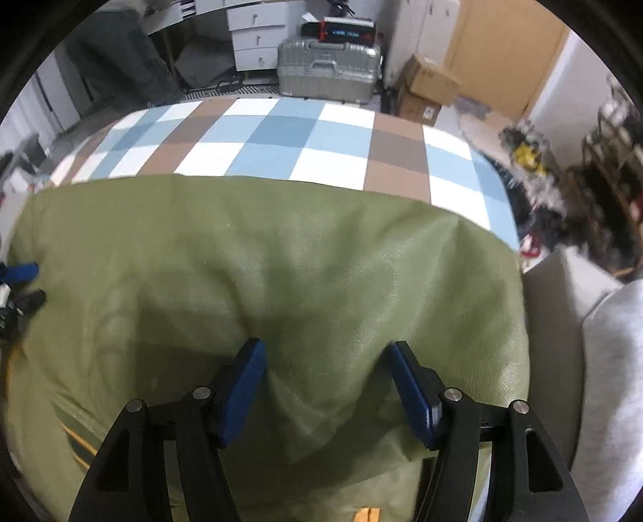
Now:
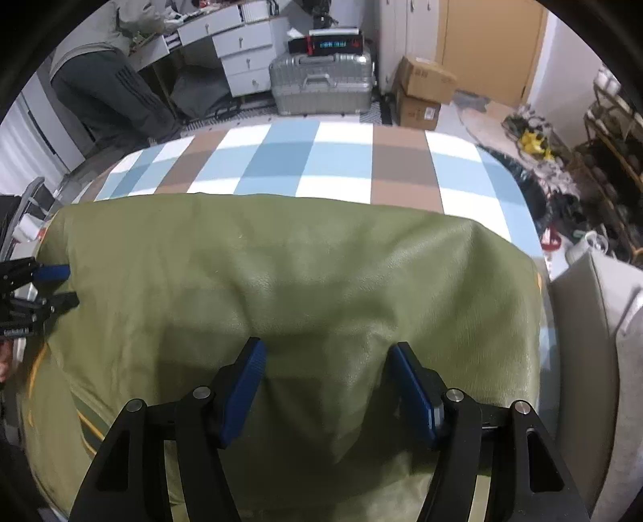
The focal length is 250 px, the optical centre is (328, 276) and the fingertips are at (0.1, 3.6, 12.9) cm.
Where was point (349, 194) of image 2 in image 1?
[342, 180]
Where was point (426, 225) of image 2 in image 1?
[415, 215]
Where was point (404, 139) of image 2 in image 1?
[402, 129]
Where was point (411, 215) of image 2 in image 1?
[401, 204]
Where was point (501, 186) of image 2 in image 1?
[487, 184]
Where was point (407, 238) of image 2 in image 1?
[398, 227]
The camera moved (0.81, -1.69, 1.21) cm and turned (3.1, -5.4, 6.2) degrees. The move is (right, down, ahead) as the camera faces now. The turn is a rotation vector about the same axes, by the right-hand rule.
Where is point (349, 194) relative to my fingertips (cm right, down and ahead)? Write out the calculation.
In image 1: (342, 180)
Lens distortion: too large to triangulate
Depth by eye ≈ 19.2 cm
Right of the camera ≈ 1.6 cm
Down from the camera ≈ -6.6 cm
Offset = (right, down, depth) − fingertips = (1.6, -6.6, 19.2) − (0.1, 3.6, 12.9) = (1.5, -10.2, 6.3) cm
Between the fingers? no
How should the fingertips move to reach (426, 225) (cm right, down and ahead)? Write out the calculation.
In image 1: (415, 215)
Lens distortion: too large to triangulate
Depth by eye ≈ 14.0 cm
Right of the camera ≈ 5.9 cm
Down from the camera ≈ -3.1 cm
Offset = (right, down, depth) − fingertips = (5.9, -3.1, 14.0) − (0.1, 3.6, 12.9) = (5.8, -6.7, 1.1) cm
Between the fingers? no
